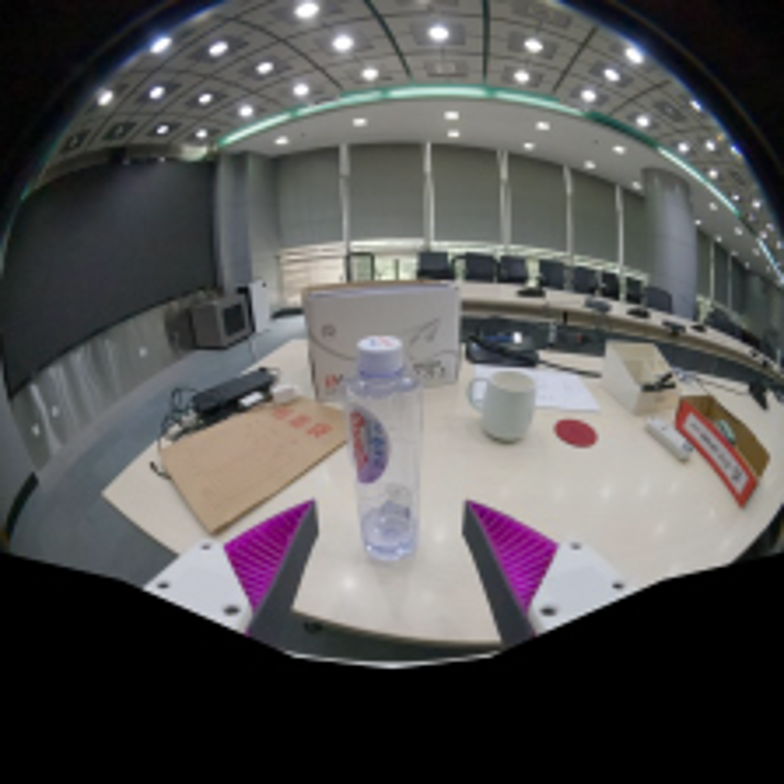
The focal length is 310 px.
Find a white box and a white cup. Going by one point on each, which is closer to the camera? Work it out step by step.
White box: at (425, 316), depth ≈ 60.1 cm
White cup: at (509, 407), depth ≈ 45.4 cm
Comparison: 45.4 < 60.1
Closer: white cup
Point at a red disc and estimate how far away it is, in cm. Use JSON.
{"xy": [572, 432], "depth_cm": 49.9}
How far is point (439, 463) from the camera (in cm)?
44.9
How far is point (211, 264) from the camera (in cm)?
353.6
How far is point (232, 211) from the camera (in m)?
3.496
